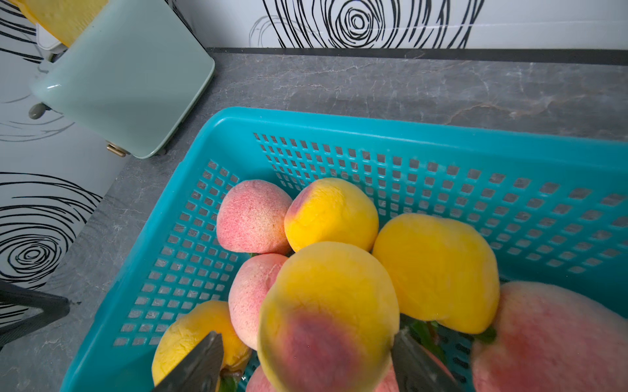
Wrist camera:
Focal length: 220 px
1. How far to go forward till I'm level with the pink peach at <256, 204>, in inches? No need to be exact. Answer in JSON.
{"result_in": 4}
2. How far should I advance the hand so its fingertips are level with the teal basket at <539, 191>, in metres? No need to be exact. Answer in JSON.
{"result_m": 0.04}
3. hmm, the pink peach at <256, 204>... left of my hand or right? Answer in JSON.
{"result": "left"}
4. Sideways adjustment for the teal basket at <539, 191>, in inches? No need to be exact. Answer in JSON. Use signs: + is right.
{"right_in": 5}
